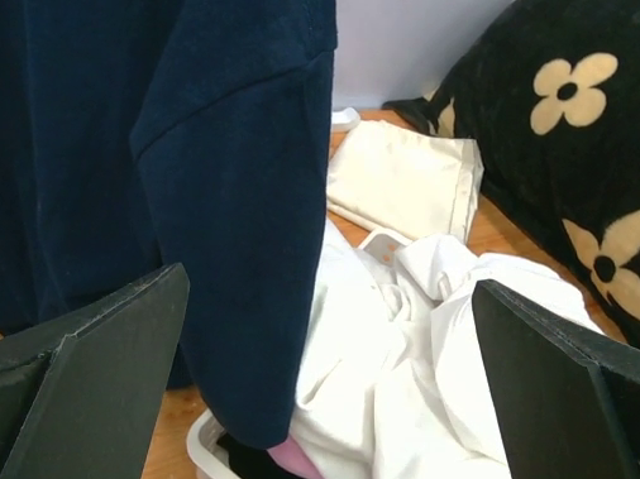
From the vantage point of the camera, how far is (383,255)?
0.526 m

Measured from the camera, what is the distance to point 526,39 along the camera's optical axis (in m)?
0.660

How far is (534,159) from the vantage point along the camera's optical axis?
636 mm

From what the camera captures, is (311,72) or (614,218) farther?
(614,218)

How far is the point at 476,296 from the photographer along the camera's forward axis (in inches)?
5.78

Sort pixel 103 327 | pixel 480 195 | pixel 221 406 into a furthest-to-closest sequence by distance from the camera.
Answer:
pixel 480 195 > pixel 221 406 > pixel 103 327

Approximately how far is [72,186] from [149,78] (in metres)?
0.080

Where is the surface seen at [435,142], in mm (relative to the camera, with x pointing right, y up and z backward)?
(181, 152, -765)

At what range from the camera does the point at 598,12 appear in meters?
0.608

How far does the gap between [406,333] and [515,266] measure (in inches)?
3.52

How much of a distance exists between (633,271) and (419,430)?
412 millimetres

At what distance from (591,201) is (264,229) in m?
0.505

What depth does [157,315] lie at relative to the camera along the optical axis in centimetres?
12.7

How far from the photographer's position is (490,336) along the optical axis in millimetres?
133

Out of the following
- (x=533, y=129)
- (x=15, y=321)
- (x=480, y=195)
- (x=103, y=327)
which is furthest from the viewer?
(x=480, y=195)

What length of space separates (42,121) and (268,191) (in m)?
0.129

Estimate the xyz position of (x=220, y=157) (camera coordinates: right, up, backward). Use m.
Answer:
(-0.039, 0.032, -0.194)

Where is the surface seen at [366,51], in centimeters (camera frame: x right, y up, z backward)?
(7.6, 31.0, -80.1)

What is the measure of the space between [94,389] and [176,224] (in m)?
0.125

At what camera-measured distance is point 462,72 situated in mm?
757

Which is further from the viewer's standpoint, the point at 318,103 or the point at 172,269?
the point at 318,103

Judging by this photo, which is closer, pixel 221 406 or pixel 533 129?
pixel 221 406

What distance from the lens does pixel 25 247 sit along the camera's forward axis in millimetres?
352
